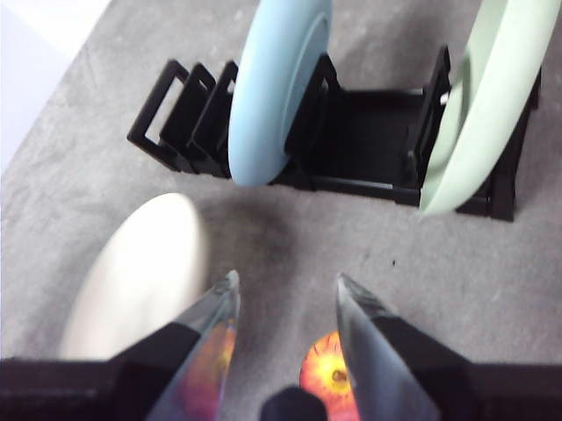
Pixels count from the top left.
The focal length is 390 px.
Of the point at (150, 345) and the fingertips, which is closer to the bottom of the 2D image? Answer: The point at (150, 345).
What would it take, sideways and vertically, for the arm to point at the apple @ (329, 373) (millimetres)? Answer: right by 28; down by 125
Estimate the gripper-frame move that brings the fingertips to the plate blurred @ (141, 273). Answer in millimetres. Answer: left by 150; down by 137; forward by 242
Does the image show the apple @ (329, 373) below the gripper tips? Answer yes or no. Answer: Yes.
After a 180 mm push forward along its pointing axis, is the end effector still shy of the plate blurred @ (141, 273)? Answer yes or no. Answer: Yes.
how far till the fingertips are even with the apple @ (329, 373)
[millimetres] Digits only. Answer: 91
